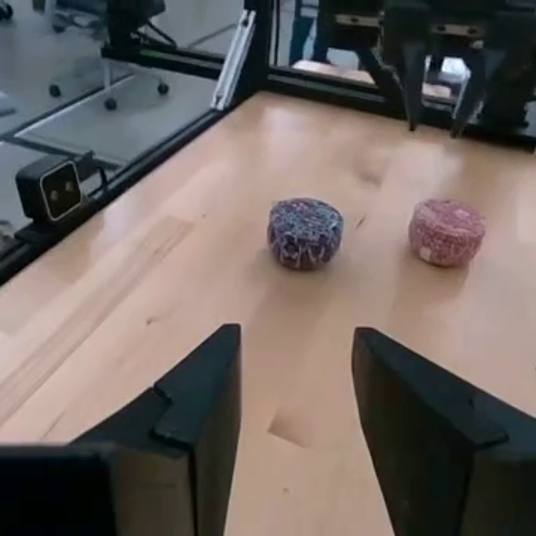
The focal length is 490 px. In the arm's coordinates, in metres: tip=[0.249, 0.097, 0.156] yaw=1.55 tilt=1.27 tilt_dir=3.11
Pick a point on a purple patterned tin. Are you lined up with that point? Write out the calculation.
Purple patterned tin: pixel (305, 233)
Where the gripper would land if lowered vertically: below the picture
Error right in the picture ≈ 0.034 m
Error up in the picture ≈ 0.243 m
Picture right, in the arm's axes = (cos(yaw), sin(yaw)) = (cos(1.55), sin(1.55)) = (0.021, 1.000)
Picture up, in the arm's axes = (-sin(yaw), cos(yaw)) = (-1.000, 0.021)
Move = error right × picture right + error up × picture up = 0.034 × (0.021, 1.000) + 0.243 × (-1.000, 0.021) = (-0.242, 0.039) m
Target = tip + move = (0.249, 0.097) + (-0.242, 0.039) = (0.007, 0.136) m
Length of the move = √((-0.242)² + 0.039²) = 0.245 m
Lined up (within 0.02 m)? 0.245 ≥ 0.02, so no
